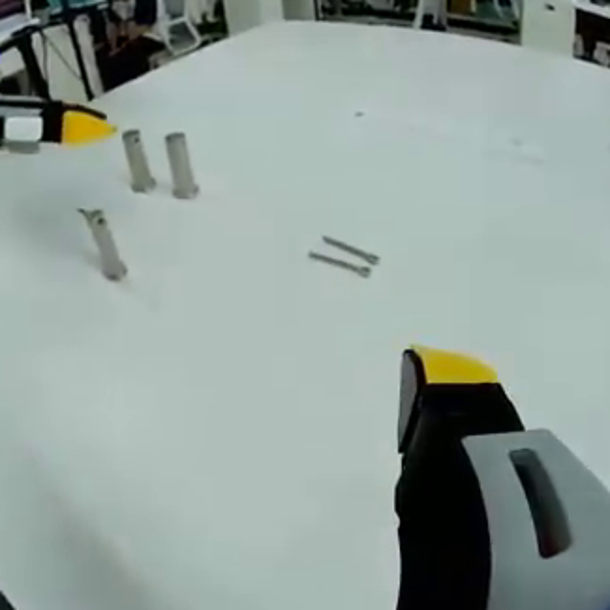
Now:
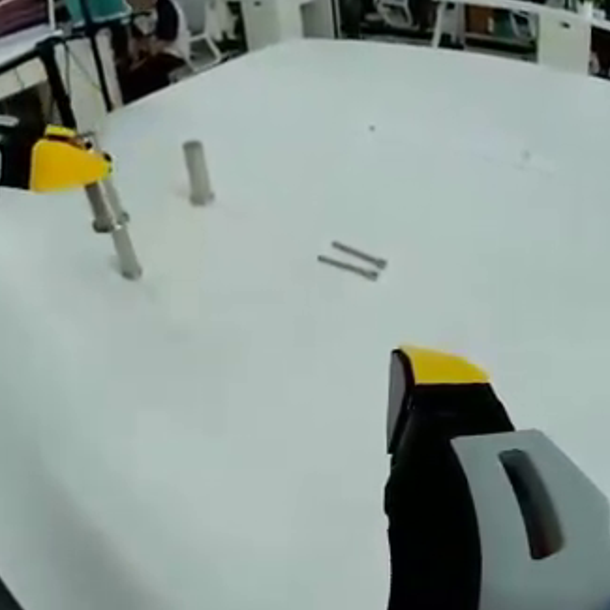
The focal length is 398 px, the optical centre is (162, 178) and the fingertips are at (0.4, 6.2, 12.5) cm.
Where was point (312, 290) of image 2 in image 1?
[302, 287]
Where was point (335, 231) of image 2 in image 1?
[324, 226]
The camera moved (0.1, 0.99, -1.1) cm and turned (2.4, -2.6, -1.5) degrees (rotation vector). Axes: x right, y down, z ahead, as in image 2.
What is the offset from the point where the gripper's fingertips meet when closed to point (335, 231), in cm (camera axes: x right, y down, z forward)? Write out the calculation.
Same point in image 1: (324, 226)
Lens distortion: too large to triangulate
Depth ~ 32.2 cm
Right of the camera ~ 15.0 cm
Down from the camera ~ 4.6 cm
Offset = (right, down, depth) - fingertips = (15.0, 4.6, 32.2) - (0.4, 6.2, 12.5) = (14.6, -1.6, 19.7) cm
Would the fingertips close on that exact spot? no
